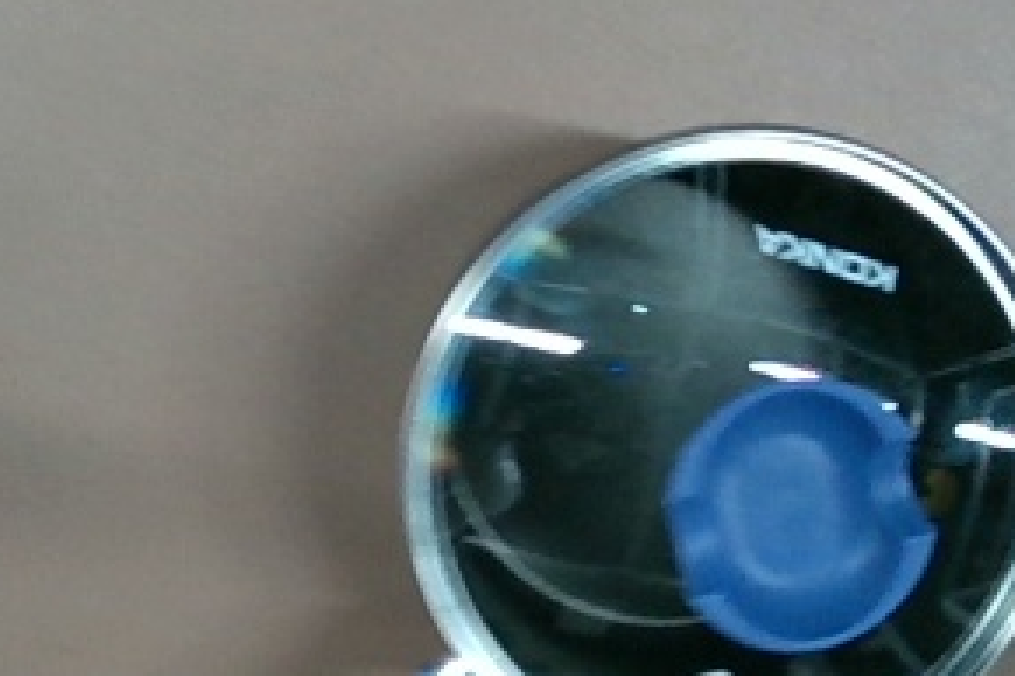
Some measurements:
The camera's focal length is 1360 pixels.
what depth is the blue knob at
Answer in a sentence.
The camera is separated from the blue knob by 299 mm.
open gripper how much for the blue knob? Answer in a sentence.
The width across the blue knob works out to 54 mm.
